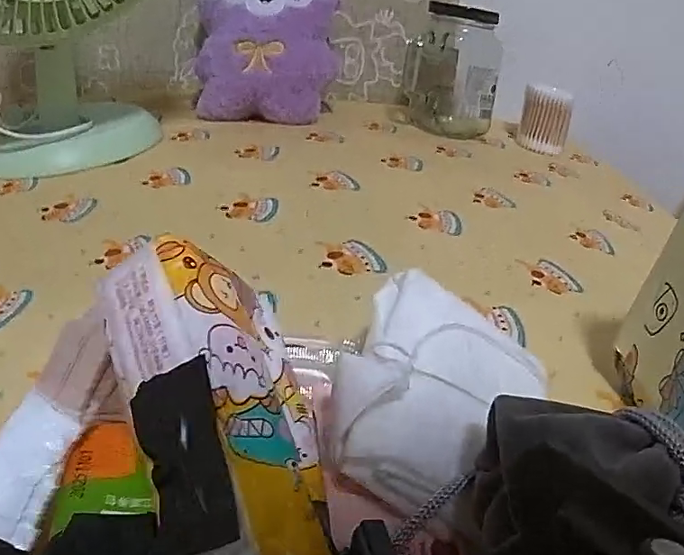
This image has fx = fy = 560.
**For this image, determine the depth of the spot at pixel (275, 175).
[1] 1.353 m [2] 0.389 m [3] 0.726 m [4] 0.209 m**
2

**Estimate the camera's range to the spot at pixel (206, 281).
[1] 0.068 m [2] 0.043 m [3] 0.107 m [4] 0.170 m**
3

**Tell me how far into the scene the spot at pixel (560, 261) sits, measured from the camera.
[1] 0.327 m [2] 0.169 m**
1

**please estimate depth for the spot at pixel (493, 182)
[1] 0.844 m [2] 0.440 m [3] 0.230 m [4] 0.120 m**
2

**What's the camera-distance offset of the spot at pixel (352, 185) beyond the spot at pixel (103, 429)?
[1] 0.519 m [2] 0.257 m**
2

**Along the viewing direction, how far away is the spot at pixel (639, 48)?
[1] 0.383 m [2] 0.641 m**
2

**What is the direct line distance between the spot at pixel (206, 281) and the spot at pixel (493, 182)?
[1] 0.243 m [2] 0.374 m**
2

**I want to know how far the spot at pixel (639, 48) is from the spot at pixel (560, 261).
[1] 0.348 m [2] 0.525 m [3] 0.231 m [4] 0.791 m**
2

